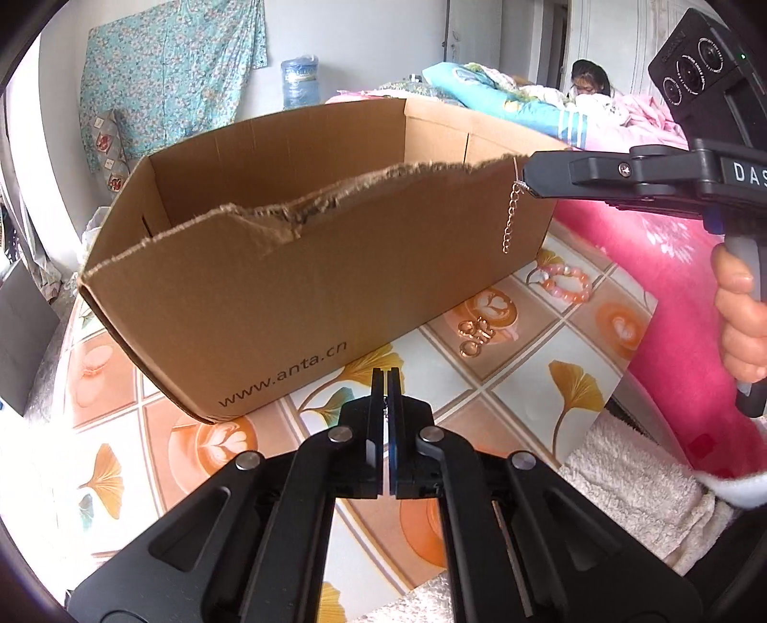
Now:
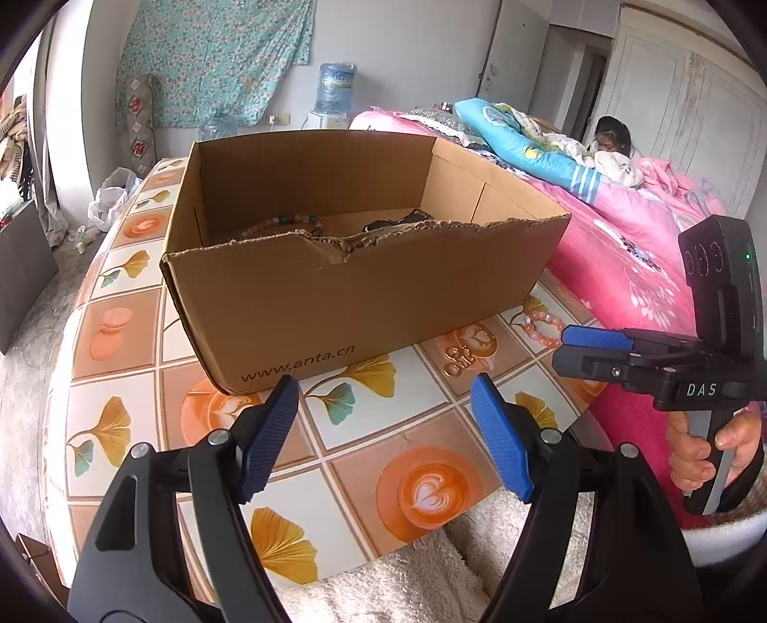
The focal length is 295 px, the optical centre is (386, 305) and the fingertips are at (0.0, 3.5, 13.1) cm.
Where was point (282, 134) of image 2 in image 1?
[236, 126]
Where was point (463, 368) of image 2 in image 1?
[483, 345]
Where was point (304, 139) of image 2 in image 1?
[260, 125]
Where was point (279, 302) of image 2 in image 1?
[228, 307]
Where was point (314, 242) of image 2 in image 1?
[249, 218]
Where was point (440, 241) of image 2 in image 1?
[423, 192]
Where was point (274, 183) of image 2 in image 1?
[238, 178]
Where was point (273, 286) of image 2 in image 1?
[214, 288]
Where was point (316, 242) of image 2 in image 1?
[251, 217]
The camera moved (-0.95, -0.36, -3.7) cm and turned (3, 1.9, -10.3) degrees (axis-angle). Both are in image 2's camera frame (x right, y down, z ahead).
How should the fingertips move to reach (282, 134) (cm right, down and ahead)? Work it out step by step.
Match in image 1: (236, 126)
Lens distortion: too large to triangulate
Depth by eye ≈ 25.4 cm
Right of the camera ≈ -10.7 cm
Down from the camera ≈ -17.7 cm
From the fingertips = (right, down, depth) - fingertips = (-10.7, -17.7, 25.4) - (0.0, 3.5, 13.1) = (-10.7, -21.2, 12.3) cm
Would closing now pinch that exact spot? no
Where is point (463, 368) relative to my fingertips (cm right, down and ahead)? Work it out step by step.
Match in image 1: (483, 345)
Lens distortion: small
Without the rotation = (483, 345) rotated by (-3, -1.9, 10.3) degrees = (463, 376)
Parallax in y = 376 - 368 = 8 px, too small to triangulate
Depth by eye ≈ 21.9 cm
Right of the camera ≈ 6.0 cm
Down from the camera ≈ 4.9 cm
From the fingertips = (right, down, depth) - fingertips = (6.0, 4.9, 21.9) - (0.0, 3.5, 13.1) = (6.0, 1.4, 8.8) cm
Would closing now pinch that exact spot? no
